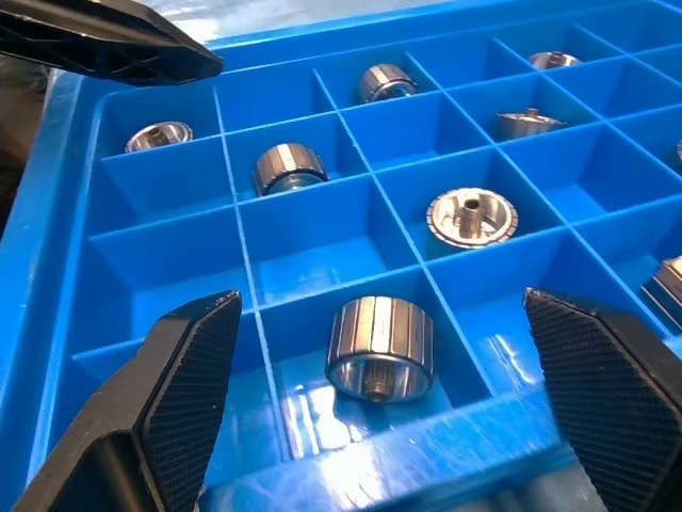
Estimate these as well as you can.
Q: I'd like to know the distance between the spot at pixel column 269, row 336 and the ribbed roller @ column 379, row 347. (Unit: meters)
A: Just about 0.040 m.
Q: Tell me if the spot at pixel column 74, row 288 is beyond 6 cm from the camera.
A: yep
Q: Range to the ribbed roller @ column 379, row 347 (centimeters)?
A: The ribbed roller @ column 379, row 347 sits about 12.4 cm away.
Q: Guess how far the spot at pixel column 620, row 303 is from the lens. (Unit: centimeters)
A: Close to 13.2 cm.
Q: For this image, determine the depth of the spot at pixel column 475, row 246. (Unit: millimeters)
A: 156 mm, roughly.
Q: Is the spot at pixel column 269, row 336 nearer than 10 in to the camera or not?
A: yep
